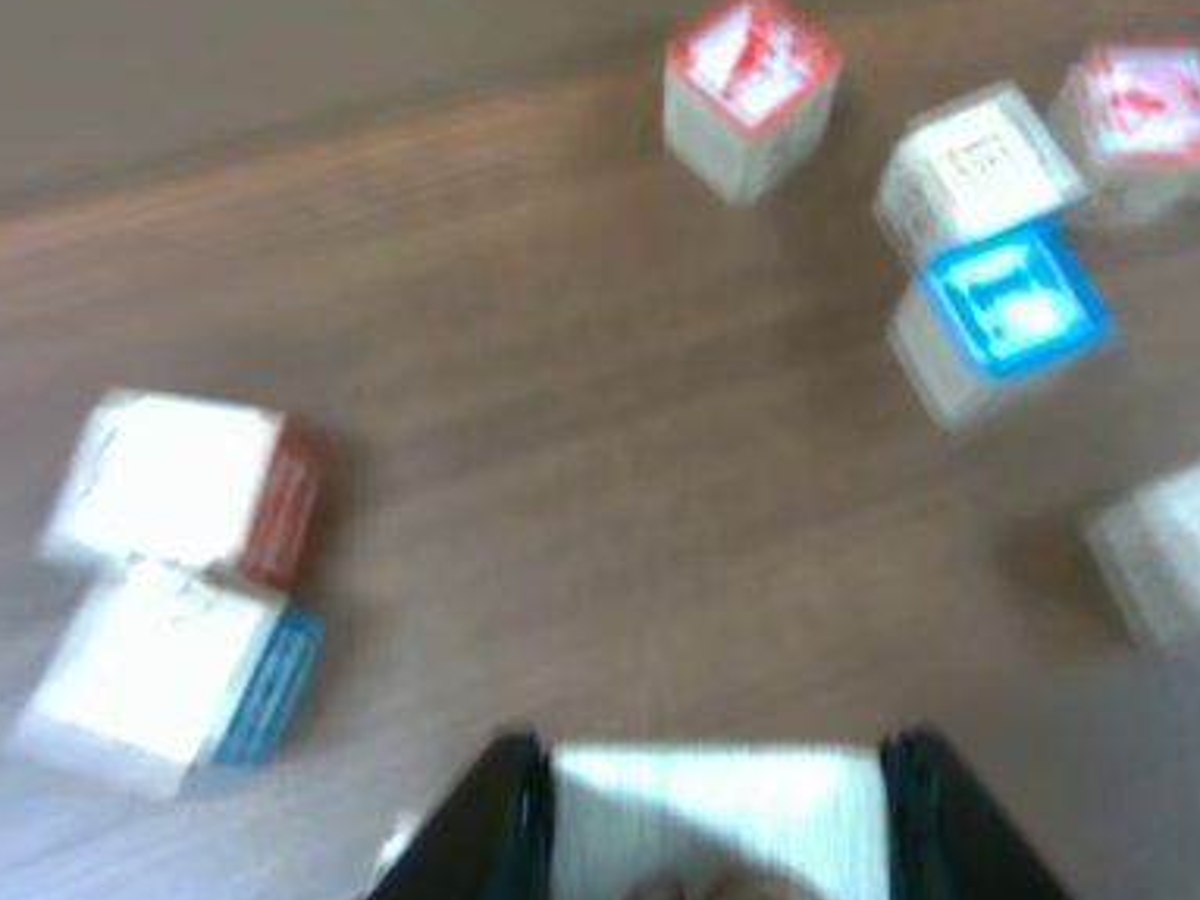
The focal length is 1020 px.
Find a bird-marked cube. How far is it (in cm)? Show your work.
Position in the image: (750, 67)
Edges: (681, 158), (814, 25)
Size in pixels = √((814 - 681)² + (158 - 25)²) = 188 px
Real size ≈ 4.6 cm
Distance from the camera = focal length · real size / size in pixels = 1020 · 4.6 / 188 = 25.0 cm
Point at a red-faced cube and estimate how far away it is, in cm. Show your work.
Position in the image: (1142, 111)
Edges: (1140, 45), (1140, 221)
Size in pixels = 221 - 45 = 176 px
Real size ≈ 4.3 cm
Distance from the camera = focal length · real size / size in pixels = 1020 · 4.3 / 176 = 24.9 cm
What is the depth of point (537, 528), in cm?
23.3
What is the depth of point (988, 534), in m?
0.240
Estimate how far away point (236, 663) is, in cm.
19.0
